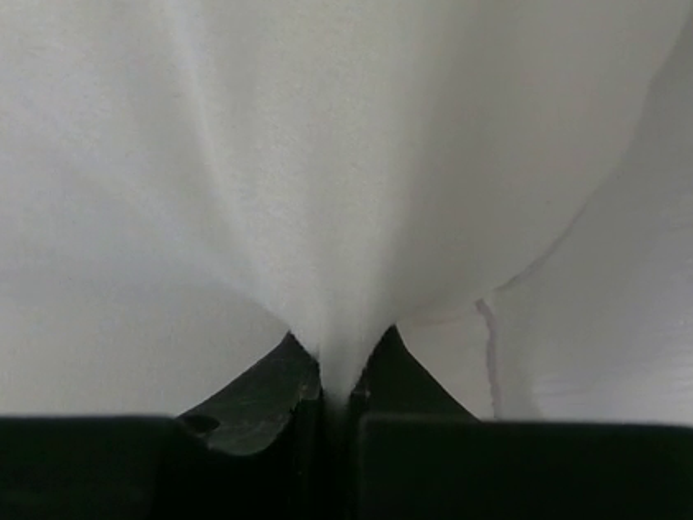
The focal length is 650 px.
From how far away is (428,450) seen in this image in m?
0.033

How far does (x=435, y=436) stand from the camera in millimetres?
33

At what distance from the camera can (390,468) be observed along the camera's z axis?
0.033 meters

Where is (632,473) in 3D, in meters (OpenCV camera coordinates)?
(0.014, 0.011, 0.032)

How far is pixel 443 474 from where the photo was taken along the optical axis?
0.105ft

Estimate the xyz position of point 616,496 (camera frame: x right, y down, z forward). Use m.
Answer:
(0.013, 0.011, 0.031)

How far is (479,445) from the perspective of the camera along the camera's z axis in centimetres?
3.3

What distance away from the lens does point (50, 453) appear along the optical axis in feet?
0.111

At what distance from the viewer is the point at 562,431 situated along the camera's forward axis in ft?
0.110

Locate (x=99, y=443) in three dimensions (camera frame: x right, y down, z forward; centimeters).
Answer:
(-1.3, 0.9, 3.4)

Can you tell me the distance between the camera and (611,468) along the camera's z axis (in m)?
0.032

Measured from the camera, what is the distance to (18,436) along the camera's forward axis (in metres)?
0.035
